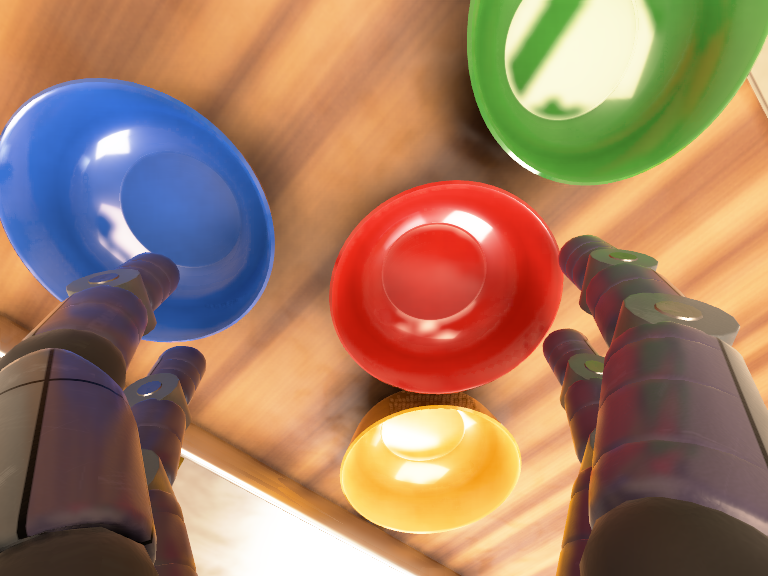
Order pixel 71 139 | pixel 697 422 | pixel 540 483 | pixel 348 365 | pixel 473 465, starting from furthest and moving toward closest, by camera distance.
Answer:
pixel 540 483
pixel 473 465
pixel 348 365
pixel 71 139
pixel 697 422

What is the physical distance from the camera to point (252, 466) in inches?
10.64

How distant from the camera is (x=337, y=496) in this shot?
0.991 ft

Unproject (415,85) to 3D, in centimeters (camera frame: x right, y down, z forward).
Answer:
(1.6, -10.4, 18.0)

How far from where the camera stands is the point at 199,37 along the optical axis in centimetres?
16.8

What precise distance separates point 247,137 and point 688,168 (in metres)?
0.249

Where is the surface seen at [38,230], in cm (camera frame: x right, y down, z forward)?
(-16.5, -2.7, 16.7)

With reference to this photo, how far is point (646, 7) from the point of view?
0.163 m

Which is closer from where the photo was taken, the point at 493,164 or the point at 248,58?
the point at 248,58

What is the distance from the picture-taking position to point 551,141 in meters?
0.181

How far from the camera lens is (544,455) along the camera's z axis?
0.291 meters

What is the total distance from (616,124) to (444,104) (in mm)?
88

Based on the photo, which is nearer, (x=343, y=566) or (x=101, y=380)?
(x=101, y=380)

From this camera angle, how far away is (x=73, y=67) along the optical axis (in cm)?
17.1

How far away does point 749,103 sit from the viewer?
19.0 centimetres

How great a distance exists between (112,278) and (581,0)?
22.6cm

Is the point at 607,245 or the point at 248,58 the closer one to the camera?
the point at 607,245

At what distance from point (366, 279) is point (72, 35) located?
184mm

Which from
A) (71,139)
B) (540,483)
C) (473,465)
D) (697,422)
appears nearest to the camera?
(697,422)

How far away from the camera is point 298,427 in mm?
269

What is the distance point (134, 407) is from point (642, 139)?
9.53 inches

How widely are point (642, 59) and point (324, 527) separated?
1.203 feet

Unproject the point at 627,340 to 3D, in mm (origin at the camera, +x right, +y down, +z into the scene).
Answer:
(52, 11, 75)
